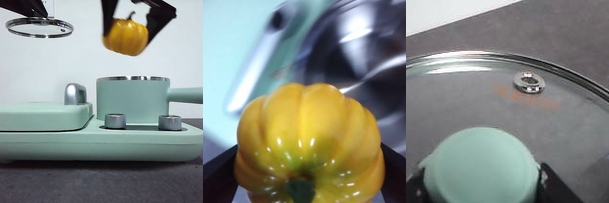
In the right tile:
the mint-green knob located at (480,176) camera depth - 11 cm.
est. distance the spot at (556,198) to the mint-green knob located at (480,176) - 2 cm.
the spot at (558,7) observed depth - 69 cm.
viewer distance to the spot at (407,12) - 60 cm.
camera-to-spot at (518,20) distance - 66 cm.
farther of the spot at (470,52) and the spot at (565,185) - The spot at (470,52).
estimated depth of the spot at (498,164) - 11 cm.
estimated depth of the spot at (556,198) - 10 cm.
